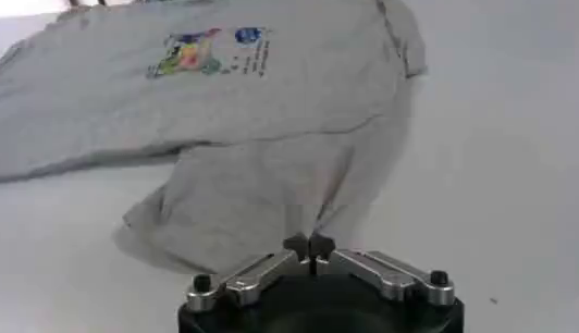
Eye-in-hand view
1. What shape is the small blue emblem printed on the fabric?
The small blue emblem is round.
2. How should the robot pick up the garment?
Pinch a fold or edge of the fabric gently and lift it slowly so it doesn't snag or slip.
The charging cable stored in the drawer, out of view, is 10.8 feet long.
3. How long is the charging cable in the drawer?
The charging cable in the drawer is 10.8 feet long.
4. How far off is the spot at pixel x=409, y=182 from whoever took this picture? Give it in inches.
10 inches.
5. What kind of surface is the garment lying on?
A plain, light-coloured flat surface
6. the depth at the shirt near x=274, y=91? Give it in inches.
15 inches.
